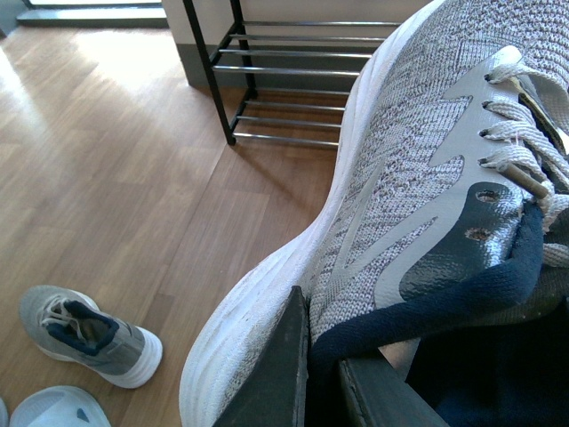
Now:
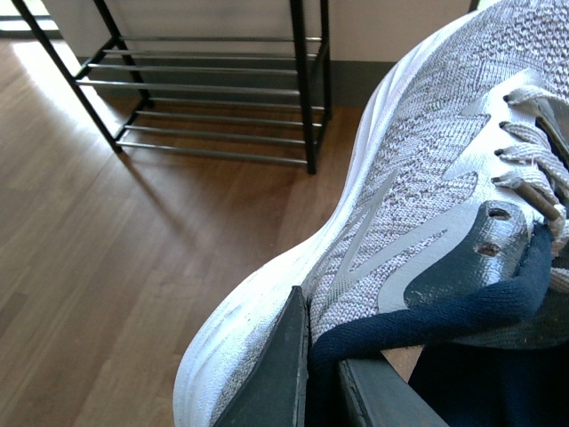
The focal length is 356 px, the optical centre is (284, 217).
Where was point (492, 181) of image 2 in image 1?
moved
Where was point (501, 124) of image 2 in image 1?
moved
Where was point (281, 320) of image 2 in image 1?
on the gripper
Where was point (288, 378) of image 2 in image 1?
on the gripper
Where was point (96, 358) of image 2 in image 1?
hidden
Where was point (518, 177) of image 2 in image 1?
moved
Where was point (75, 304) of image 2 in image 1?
hidden
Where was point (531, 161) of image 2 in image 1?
moved
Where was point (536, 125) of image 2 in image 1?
moved
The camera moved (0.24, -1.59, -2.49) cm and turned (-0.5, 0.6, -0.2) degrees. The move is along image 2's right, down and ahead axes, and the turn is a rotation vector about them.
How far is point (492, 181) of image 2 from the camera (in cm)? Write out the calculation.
Same point in image 1: it moved, so can't triangulate
Depth by eye: about 8.6 cm
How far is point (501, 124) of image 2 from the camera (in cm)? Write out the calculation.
Same point in image 1: it moved, so can't triangulate
Depth by eye: about 10.4 cm
